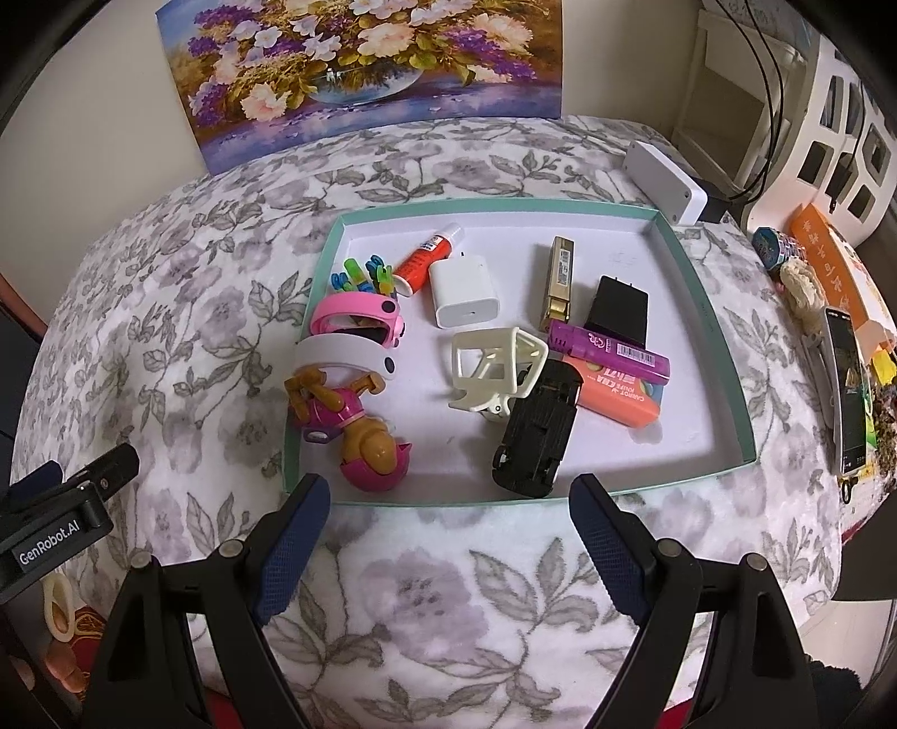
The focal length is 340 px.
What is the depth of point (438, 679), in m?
0.143
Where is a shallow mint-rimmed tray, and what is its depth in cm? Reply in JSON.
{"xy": [722, 359], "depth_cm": 18.6}
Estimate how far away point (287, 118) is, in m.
0.361
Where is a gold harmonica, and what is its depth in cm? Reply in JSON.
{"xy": [561, 280], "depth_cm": 21.9}
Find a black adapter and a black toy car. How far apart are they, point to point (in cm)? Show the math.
Black adapter: at (619, 308), depth ≈ 19.8 cm
Black toy car: at (535, 431), depth ≈ 17.2 cm
Offset in the image plane ≈ 9.8 cm
Depth offset = 19.8 - 17.2 = 2.6 cm
Straight-line distance = √(offset in the image plane² + depth offset²) = √(9.8² + 2.6²) = 10.1 cm
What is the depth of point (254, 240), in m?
0.303
